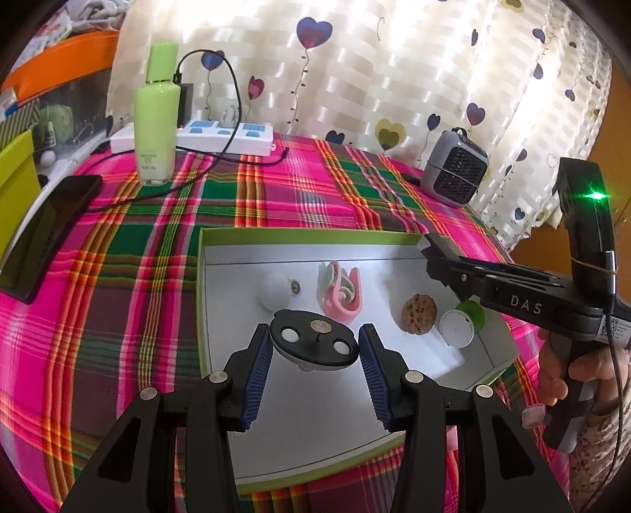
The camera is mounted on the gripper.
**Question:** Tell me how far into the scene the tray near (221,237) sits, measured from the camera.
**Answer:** Roughly 5.9 in

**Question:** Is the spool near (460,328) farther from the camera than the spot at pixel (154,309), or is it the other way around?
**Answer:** The spool near (460,328)

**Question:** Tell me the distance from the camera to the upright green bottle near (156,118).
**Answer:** Roughly 6.3 in

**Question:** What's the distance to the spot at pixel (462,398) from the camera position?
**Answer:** Roughly 2.6 in

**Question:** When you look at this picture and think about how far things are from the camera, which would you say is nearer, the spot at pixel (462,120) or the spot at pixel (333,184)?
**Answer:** The spot at pixel (333,184)

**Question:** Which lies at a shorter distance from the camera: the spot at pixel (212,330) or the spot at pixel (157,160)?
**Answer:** The spot at pixel (212,330)

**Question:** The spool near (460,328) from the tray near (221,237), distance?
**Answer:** Roughly 7.6 in

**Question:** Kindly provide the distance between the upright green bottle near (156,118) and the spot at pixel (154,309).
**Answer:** Roughly 6.9 in

